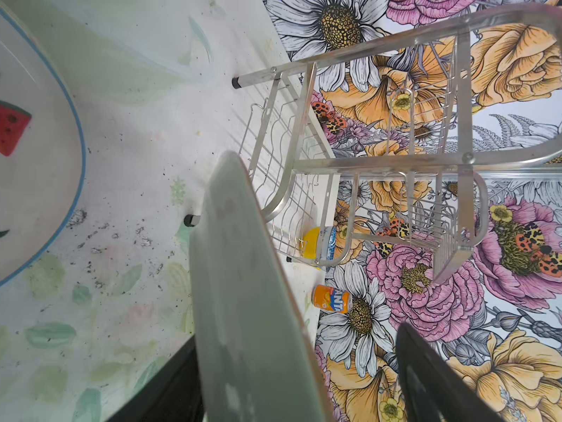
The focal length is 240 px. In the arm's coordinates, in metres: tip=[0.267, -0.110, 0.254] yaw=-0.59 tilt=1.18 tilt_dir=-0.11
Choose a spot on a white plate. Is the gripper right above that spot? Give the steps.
White plate: pixel (31, 180)
Where the gripper would land: (33, 266)
Error right in the picture ≈ -0.007 m
Error up in the picture ≈ 0.065 m
Picture right, in the arm's axes = (cos(yaw), sin(yaw)) = (cos(-0.59), sin(-0.59)) = (0.831, -0.556)
Picture up, in the arm's axes = (-sin(yaw), cos(yaw)) = (0.556, 0.831)
Move = error right · picture right + error up · picture up = -0.007 · (0.831, -0.556) + 0.065 · (0.556, 0.831) = (0.030, 0.058) m
Goal = tip + move = (0.267, -0.110) + (0.030, 0.058) = (0.297, -0.052) m
Length of the move = √(0.030² + 0.058²) = 0.065 m
Lined up (within 0.02 m)? 0.065 ≥ 0.02, so no
